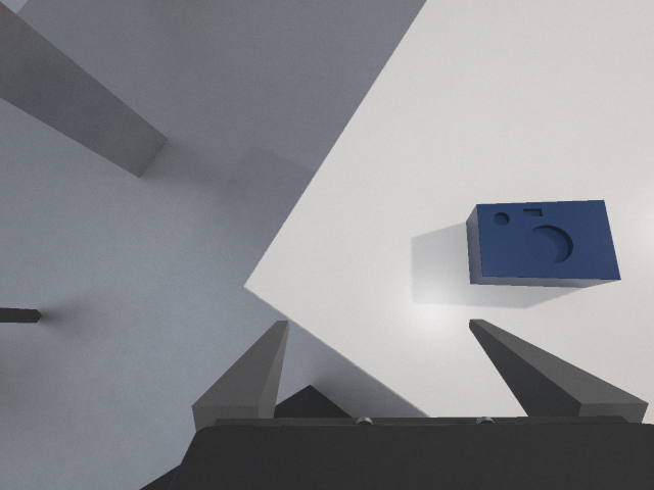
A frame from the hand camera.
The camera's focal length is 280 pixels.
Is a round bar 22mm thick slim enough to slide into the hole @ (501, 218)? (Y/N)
N

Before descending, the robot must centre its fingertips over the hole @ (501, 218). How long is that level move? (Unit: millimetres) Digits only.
143

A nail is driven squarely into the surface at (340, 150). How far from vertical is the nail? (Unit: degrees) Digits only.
0

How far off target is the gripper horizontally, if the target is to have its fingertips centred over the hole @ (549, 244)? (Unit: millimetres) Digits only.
156

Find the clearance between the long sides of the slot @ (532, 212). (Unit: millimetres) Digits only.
7

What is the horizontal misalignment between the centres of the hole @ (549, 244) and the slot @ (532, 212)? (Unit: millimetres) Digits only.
31

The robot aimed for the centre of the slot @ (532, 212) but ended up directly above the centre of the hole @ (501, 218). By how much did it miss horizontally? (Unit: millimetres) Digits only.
26

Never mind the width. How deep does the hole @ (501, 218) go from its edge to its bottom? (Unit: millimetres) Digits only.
8

